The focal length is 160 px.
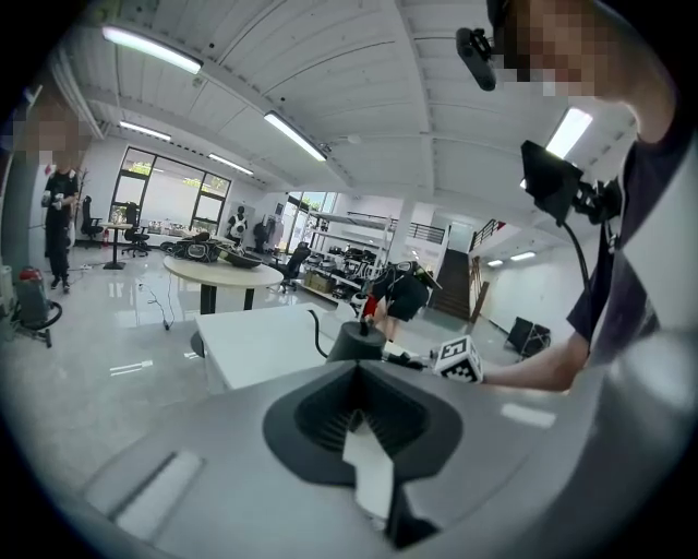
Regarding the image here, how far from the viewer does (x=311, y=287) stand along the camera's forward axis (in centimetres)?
342.5

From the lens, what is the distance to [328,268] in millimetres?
3384

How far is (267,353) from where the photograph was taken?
16.36 inches

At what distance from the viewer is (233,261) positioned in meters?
1.183

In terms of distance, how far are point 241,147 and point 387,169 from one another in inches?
127.00

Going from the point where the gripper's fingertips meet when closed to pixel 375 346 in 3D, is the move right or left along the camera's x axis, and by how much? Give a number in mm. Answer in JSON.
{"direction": "right", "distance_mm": 36}

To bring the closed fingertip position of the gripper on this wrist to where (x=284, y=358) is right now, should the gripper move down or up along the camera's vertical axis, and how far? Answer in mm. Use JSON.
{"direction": "down", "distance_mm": 171}

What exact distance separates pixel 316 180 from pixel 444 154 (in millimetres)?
3321

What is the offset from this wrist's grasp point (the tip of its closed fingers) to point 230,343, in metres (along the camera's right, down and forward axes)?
(-0.357, 0.130, 0.278)

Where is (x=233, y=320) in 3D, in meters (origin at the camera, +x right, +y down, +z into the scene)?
(-0.427, 0.148, 0.504)

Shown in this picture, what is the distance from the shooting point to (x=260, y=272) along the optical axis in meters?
1.295

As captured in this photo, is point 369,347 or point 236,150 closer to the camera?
point 369,347

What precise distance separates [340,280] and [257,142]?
3289 mm

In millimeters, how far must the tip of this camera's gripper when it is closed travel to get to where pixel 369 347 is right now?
207

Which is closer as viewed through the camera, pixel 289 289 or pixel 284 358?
pixel 284 358

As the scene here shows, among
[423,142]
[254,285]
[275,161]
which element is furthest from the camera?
[275,161]

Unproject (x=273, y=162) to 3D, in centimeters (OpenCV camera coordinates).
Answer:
(-195.3, -286.7, 328.7)

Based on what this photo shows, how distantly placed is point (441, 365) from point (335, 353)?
20.6 centimetres

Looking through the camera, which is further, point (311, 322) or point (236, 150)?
point (236, 150)

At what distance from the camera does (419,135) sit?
56.80 inches

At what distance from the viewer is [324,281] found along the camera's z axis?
3287mm

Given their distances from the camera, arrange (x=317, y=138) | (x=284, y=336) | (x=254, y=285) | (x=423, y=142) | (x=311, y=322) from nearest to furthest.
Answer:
1. (x=284, y=336)
2. (x=311, y=322)
3. (x=254, y=285)
4. (x=423, y=142)
5. (x=317, y=138)

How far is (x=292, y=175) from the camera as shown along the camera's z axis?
3924 mm

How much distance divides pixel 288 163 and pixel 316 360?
14.215 feet

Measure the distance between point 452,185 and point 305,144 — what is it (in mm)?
2537

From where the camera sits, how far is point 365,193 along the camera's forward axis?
3.575 m

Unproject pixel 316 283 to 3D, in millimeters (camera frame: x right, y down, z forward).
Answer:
(-755, 87, 3365)
